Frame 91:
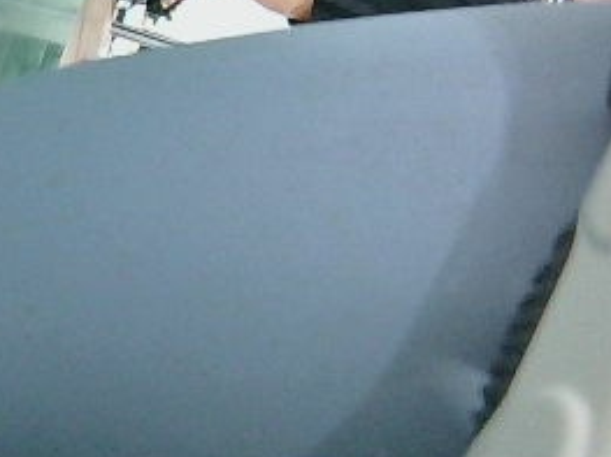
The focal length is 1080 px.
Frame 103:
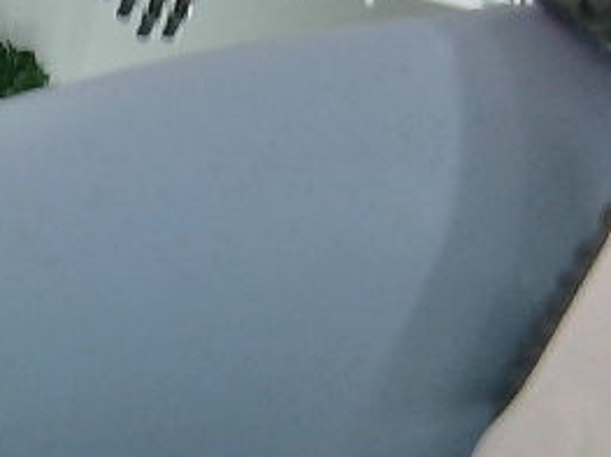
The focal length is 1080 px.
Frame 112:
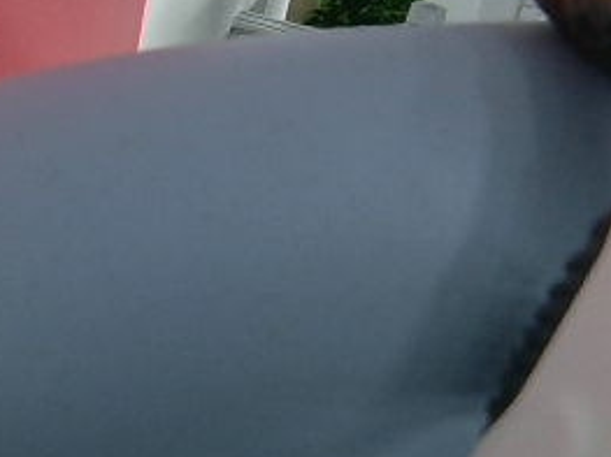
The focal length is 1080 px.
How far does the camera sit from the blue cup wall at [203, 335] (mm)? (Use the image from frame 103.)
96 mm

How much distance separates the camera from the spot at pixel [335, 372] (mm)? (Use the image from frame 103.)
97 mm

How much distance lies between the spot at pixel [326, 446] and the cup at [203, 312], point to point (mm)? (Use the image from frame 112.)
17 mm

